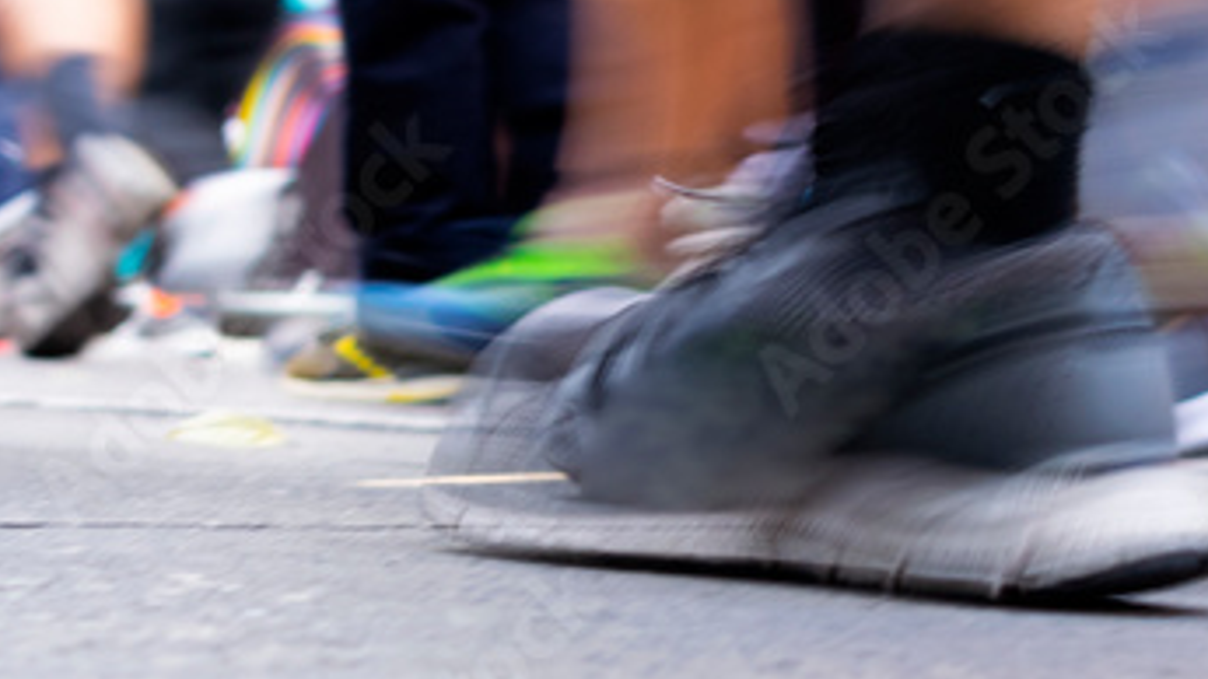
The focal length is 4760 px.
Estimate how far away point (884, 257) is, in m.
1.994
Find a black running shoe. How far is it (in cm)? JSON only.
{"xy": [845, 418], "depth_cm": 200.1}
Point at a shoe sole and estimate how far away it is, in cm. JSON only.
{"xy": [831, 516], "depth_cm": 199.8}
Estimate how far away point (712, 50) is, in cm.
326.6
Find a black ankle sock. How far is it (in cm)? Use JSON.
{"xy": [957, 127], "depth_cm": 199.4}
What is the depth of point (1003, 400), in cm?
198.2
